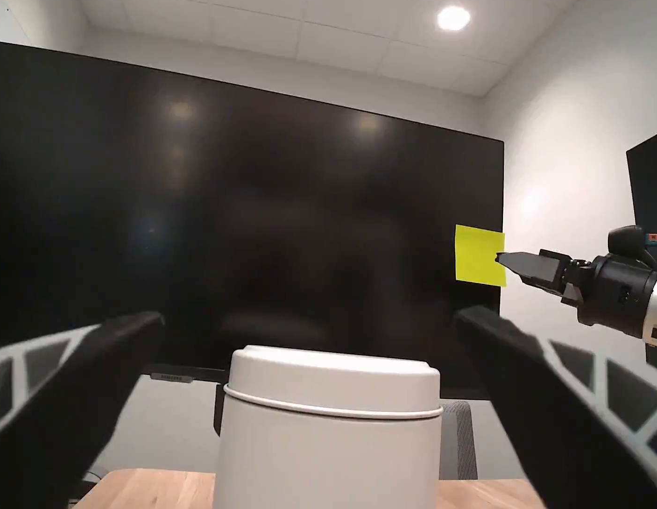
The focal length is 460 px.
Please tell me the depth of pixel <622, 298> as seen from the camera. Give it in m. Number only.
0.454

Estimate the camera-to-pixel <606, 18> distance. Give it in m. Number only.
2.064

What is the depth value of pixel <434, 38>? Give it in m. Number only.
2.861

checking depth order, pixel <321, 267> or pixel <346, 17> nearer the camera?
pixel <321, 267>

